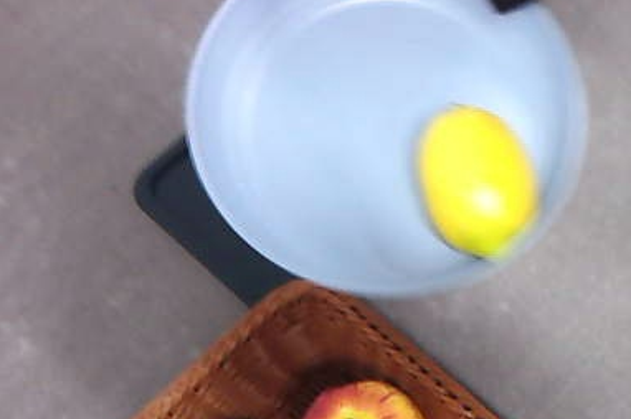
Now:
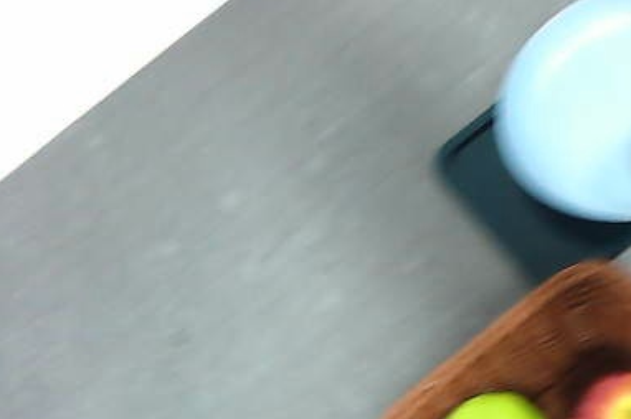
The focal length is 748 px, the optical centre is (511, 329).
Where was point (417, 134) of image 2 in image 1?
[114, 158]
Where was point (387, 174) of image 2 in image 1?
[82, 203]
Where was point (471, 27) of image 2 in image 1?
[169, 44]
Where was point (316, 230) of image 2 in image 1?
[1, 270]
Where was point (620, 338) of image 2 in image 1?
[345, 352]
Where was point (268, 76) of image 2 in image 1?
out of view
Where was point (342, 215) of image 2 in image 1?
[32, 251]
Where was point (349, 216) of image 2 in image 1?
[40, 252]
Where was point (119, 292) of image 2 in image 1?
out of view
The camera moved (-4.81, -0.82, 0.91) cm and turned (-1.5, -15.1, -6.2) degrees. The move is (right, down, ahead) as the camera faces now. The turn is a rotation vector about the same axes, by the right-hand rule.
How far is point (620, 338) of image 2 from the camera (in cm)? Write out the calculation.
In image 1: (345, 352)
Lens distortion: small
With the camera's turn undone = (345, 352) rotated by (1.5, 15.1, 6.2) degrees = (544, 325)
Disparity in x = 544 - 620 = -76 px
Pixels from centre = 544 - 511 = 33 px
Depth = (focal length * move right - pixels from centre * move ahead) / disparity = (748 * (-4.81) - 33 * 0.91) / (-76) = (-3597.88 - 30.03) / (-76) = -3627.91 / (-76) = 47.7 cm
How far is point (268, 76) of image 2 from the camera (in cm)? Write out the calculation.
In image 1: out of view, so can't triangulate
Depth ≈ 68.6 cm
